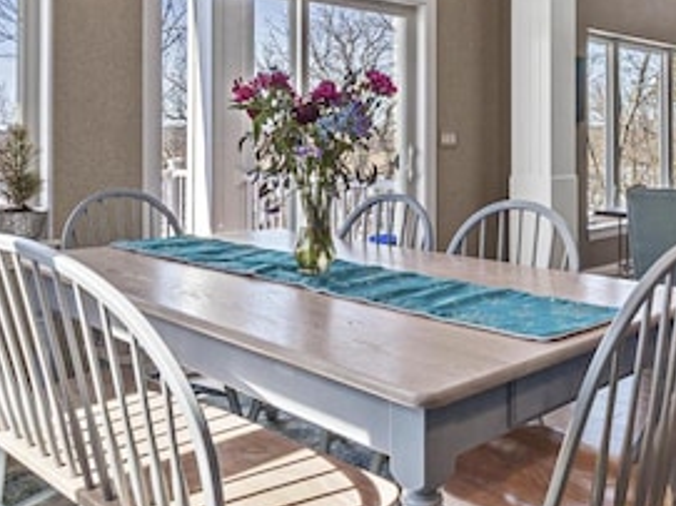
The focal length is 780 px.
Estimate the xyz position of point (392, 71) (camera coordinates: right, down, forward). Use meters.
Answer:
(0.34, -1.12, 4.70)

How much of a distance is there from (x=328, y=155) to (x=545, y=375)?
0.80 m

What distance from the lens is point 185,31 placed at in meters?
3.69

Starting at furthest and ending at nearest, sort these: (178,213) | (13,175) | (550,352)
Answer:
(178,213) → (13,175) → (550,352)

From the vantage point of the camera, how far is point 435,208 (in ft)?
15.9

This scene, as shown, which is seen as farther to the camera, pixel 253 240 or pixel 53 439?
pixel 253 240

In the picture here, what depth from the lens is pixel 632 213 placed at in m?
4.41

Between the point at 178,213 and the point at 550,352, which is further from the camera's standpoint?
the point at 178,213

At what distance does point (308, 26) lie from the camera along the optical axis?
4151 millimetres

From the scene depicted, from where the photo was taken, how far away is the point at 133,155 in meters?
3.44

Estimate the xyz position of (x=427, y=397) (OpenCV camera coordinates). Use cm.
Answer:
(14, 22, 125)

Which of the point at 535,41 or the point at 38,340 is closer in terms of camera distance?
the point at 38,340

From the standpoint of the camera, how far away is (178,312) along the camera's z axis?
68.8 inches

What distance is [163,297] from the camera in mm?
1903

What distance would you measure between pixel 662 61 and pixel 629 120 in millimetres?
775

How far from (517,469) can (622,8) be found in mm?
5413

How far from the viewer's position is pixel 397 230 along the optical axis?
3403 millimetres

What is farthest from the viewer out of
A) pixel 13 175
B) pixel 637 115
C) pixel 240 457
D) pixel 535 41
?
pixel 637 115

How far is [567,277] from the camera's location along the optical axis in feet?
7.01

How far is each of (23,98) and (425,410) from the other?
2535mm

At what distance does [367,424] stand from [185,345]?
551 mm

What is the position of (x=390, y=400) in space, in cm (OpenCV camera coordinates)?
(9, 23, 131)

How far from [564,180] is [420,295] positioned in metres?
3.22
